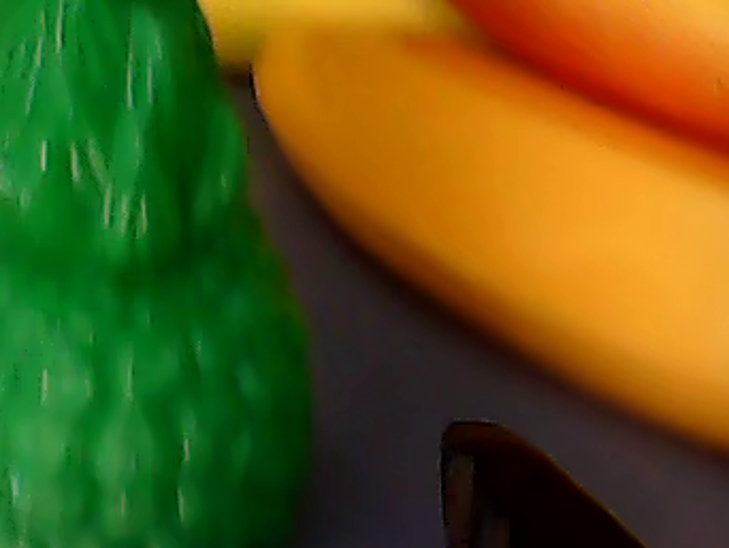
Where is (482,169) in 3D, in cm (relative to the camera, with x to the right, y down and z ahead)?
(1.8, -1.5, 20.8)

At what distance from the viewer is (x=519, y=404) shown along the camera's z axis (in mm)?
215

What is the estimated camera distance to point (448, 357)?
0.221m

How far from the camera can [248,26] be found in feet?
0.785

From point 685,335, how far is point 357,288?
5.8 cm

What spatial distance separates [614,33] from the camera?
198 mm

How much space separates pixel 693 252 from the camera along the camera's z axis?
0.640 ft

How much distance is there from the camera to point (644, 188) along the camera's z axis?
199 millimetres

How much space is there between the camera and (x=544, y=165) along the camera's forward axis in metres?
0.204

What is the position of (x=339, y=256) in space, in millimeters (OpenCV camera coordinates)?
(-4, -3, 235)

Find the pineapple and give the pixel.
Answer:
[99, 331]

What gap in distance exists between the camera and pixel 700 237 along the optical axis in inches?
7.68
